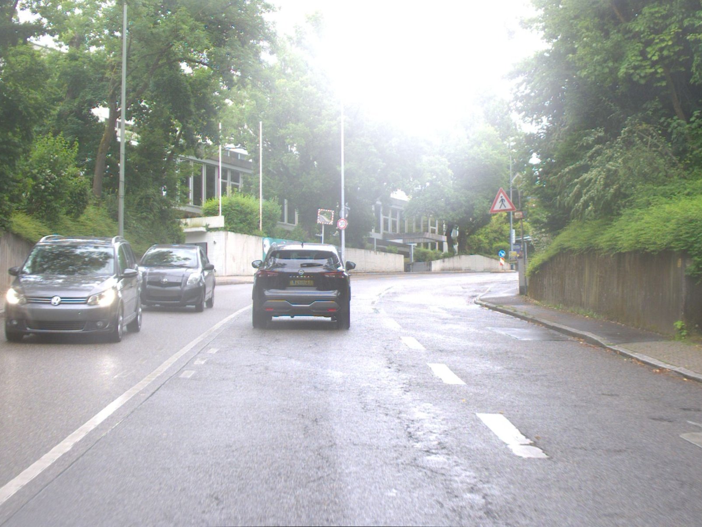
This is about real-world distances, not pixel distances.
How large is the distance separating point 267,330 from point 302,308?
1.19 m

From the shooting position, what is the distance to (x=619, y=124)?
3218cm

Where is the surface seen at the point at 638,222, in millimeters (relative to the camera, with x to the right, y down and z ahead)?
(5347, -762, 28080)

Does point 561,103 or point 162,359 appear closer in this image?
point 162,359

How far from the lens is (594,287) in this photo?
34.0 metres

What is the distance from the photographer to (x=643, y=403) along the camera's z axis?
15.0 metres

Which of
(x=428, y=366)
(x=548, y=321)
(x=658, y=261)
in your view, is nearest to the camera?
(x=428, y=366)

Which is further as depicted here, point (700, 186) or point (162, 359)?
point (700, 186)

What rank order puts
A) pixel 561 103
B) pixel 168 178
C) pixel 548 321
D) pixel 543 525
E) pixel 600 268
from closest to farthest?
pixel 543 525 → pixel 548 321 → pixel 600 268 → pixel 561 103 → pixel 168 178

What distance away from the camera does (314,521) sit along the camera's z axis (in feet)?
26.7

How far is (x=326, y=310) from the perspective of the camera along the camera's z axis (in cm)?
2712

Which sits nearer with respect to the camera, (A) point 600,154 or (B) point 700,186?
(B) point 700,186

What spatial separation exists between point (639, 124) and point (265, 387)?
18250 millimetres

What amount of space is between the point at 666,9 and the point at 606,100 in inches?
100

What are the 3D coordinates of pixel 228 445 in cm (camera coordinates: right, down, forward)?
(-91, 135, 1120)

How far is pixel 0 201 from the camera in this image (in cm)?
3954

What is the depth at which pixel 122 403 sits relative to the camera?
45.3 ft

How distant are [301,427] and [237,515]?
412 cm

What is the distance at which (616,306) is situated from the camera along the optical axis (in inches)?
1233

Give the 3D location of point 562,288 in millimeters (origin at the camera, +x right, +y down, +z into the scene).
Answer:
(5517, 640, 39366)

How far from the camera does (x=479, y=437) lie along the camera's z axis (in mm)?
11949

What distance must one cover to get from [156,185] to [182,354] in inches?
1609

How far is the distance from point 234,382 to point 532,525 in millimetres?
8236
